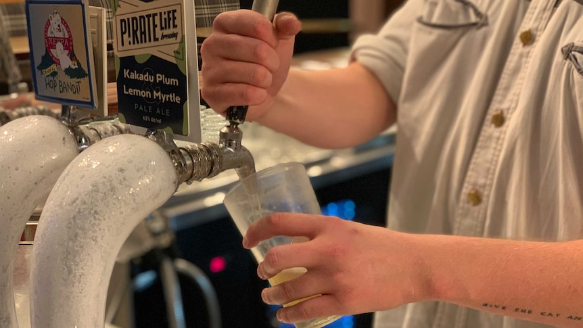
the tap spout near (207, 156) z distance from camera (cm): 84.6
